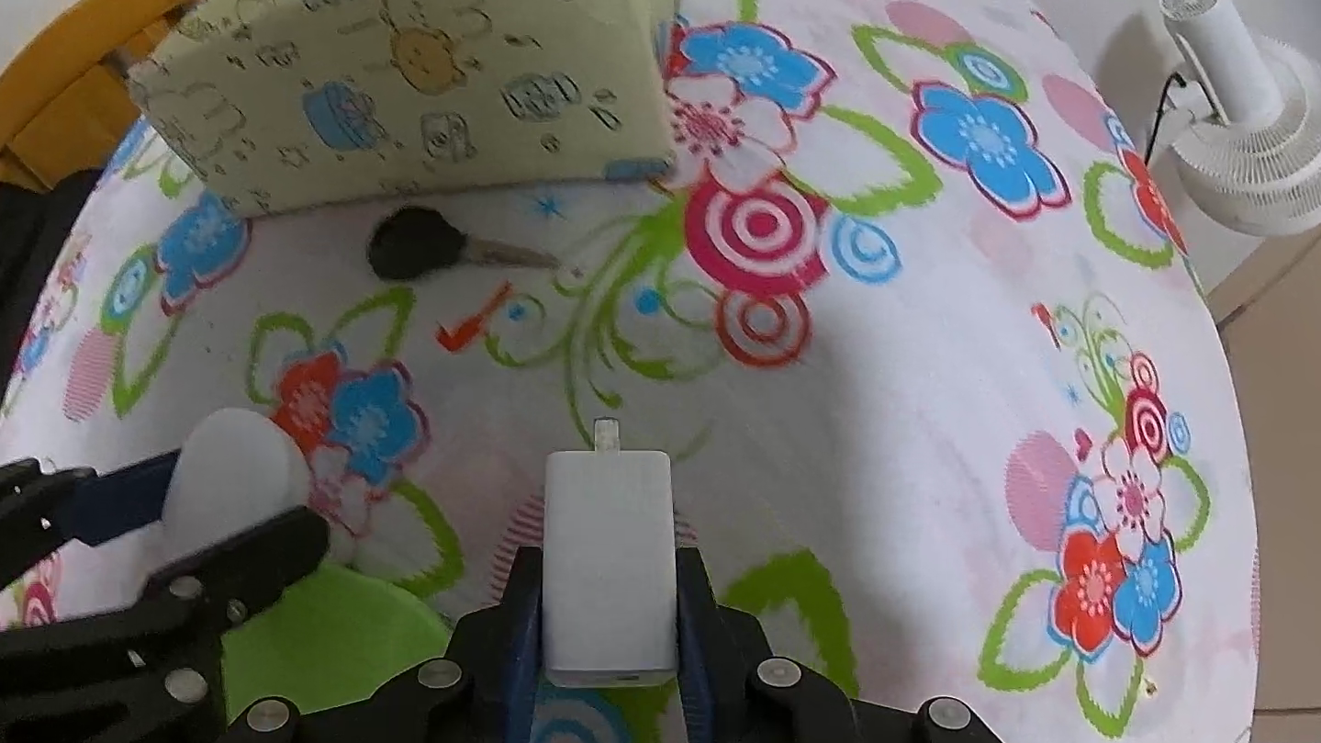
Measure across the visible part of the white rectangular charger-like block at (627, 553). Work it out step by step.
True span: about 2.5 cm
Endpoints: (543, 553), (675, 553)
Span in the image = 675 - 543 = 132 px
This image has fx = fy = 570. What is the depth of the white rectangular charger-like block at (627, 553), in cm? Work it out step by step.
Distance from the camera = focal length * true span / span in the image = 570 * 2.5 / 132 = 10.8 cm
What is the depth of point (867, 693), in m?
0.127
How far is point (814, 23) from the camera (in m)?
0.217
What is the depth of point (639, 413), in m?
0.161
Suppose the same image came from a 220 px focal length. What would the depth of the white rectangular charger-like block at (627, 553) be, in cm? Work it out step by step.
Distance from the camera = focal length * true span / span in the image = 220 * 2.5 / 132 = 4.2 cm
